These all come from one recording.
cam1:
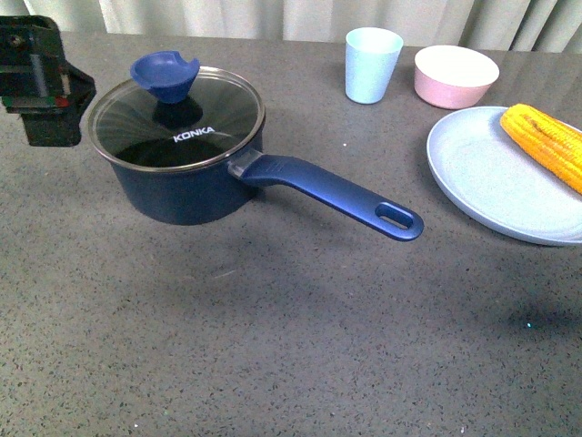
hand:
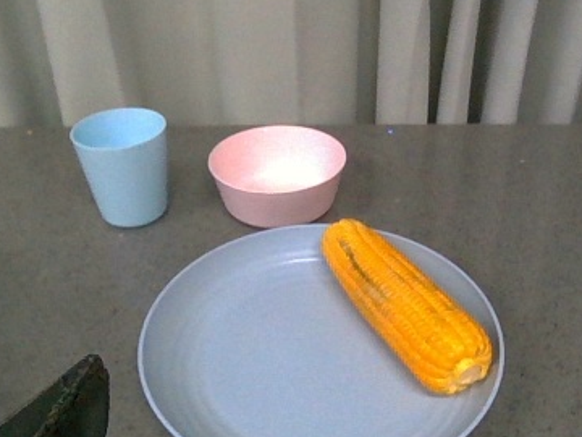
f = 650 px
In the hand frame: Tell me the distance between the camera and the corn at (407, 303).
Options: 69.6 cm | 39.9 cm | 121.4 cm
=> 39.9 cm
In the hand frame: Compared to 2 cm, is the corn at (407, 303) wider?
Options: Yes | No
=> Yes
